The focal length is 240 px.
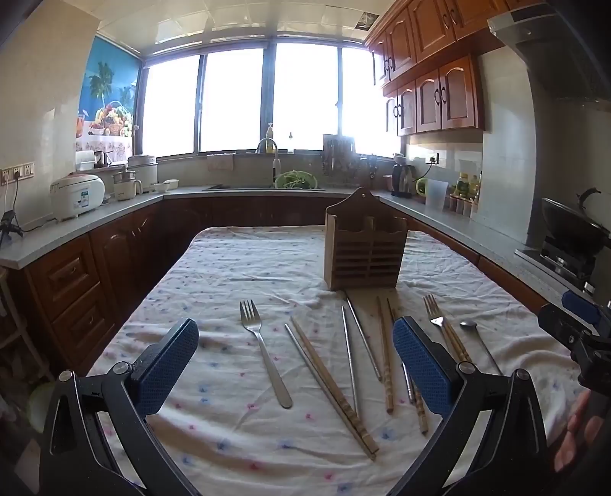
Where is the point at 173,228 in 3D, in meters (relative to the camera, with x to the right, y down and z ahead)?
(-0.828, -0.149, 1.465)

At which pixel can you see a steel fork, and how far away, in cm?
(263, 347), 28.8 cm

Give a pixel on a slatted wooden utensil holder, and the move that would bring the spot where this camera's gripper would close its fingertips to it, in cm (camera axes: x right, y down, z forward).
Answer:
(364, 250), offset (12.7, -3.5, 27.8)

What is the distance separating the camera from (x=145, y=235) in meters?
1.21

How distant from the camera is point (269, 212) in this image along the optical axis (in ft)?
4.79

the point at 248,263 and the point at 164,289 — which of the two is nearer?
the point at 164,289

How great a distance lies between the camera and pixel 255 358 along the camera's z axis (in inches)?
10.56

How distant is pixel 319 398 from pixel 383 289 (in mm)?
279

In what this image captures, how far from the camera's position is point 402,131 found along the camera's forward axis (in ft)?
4.97

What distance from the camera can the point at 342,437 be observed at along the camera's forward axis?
167mm

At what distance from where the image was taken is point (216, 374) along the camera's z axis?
0.783 ft

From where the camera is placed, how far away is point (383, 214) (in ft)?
1.49

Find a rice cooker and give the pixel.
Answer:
(76, 194)

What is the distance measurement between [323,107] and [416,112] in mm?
931

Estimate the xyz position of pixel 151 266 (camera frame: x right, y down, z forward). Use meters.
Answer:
(-0.891, 0.103, 1.282)

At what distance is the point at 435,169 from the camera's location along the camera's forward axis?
1543mm

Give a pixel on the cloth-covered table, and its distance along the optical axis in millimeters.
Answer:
(236, 266), 517 millimeters

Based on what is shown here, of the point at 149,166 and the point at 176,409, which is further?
the point at 149,166

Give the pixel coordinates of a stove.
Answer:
[563,262]

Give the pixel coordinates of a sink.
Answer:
(270, 187)

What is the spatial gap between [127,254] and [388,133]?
212.6 centimetres

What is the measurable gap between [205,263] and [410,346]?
0.51 m

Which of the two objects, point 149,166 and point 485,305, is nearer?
point 485,305
